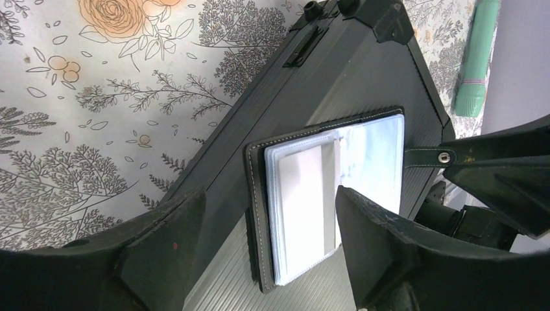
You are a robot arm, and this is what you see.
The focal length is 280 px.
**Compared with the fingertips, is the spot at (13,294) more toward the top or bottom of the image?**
Bottom.

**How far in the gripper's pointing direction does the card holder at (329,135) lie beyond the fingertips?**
4.7 cm.

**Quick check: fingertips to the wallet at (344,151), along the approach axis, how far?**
4.9 cm.

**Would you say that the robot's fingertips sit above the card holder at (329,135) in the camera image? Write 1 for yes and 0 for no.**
0.

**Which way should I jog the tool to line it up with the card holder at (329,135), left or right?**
Right.

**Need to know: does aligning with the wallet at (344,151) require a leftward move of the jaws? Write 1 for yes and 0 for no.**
0

